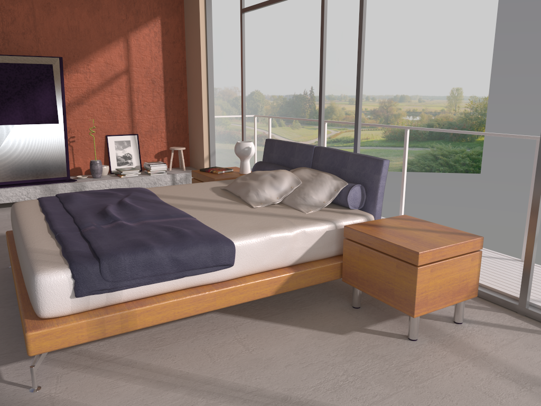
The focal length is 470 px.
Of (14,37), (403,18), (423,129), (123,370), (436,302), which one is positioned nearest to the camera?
(123,370)

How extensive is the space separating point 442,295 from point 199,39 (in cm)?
524

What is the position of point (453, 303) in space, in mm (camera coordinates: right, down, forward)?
(1088, 598, 2785)

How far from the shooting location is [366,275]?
9.56 feet

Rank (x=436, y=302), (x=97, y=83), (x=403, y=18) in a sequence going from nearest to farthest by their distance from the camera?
(x=436, y=302) < (x=97, y=83) < (x=403, y=18)

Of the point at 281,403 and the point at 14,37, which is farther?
the point at 14,37

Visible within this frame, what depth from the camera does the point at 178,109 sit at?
7.22 metres

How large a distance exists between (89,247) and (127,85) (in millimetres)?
4740

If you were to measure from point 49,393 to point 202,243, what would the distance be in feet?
3.41

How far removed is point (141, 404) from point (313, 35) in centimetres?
2227

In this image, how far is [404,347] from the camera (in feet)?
8.73

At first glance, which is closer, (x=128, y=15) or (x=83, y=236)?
(x=83, y=236)

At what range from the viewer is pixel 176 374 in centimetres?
240

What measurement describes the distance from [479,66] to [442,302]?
71.9ft

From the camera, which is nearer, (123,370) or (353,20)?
(123,370)

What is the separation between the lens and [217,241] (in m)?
2.70

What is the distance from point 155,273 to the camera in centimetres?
250

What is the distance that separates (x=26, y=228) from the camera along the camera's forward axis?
2.98 metres

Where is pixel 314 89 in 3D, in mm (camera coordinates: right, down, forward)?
(2134, -5574, 22939)

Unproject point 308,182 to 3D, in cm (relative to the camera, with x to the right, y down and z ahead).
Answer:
(30, -16, 362)

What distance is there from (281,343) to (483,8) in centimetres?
2280

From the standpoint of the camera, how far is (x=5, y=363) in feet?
8.16

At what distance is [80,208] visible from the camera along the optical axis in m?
3.38
